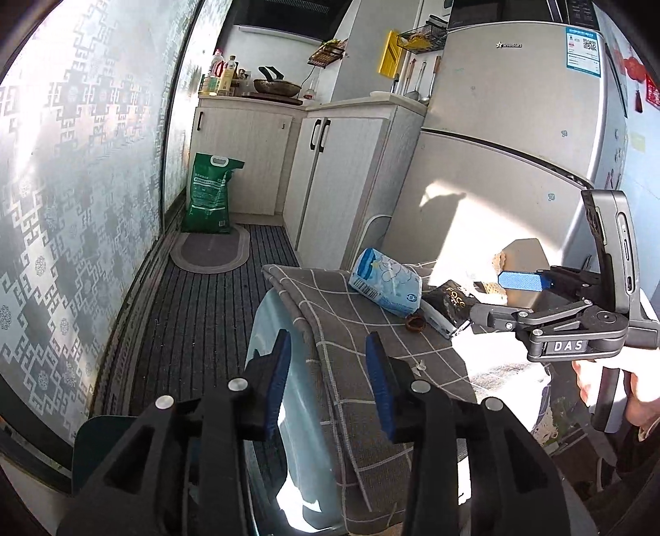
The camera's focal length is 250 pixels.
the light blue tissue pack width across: 7.7 cm
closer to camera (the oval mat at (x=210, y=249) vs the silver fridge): the silver fridge
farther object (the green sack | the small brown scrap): the green sack
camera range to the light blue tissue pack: 25.0 cm
